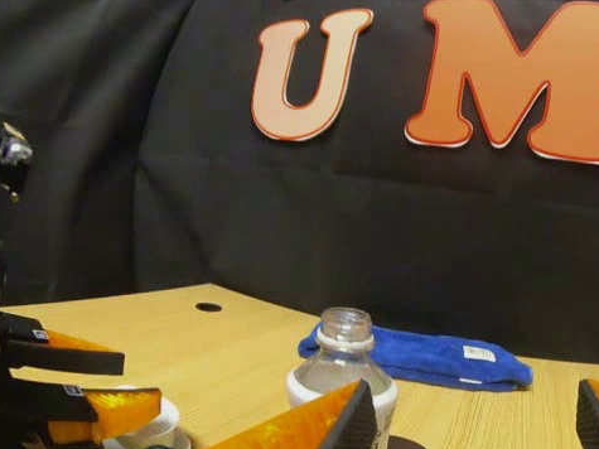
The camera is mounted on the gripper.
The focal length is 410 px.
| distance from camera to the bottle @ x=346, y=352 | 8.0 inches. |
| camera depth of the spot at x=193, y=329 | 26.9 inches. |
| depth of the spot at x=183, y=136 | 41.5 inches. |
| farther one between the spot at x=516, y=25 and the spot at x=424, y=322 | The spot at x=424, y=322. |
